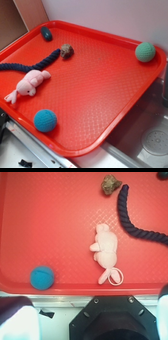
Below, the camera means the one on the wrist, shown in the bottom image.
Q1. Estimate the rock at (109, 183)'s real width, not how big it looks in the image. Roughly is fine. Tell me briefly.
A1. Best guess: 31 mm.

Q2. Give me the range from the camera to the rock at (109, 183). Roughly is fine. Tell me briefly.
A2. Estimated at 279 mm.

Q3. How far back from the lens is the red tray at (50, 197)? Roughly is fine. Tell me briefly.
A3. 308 mm or so.

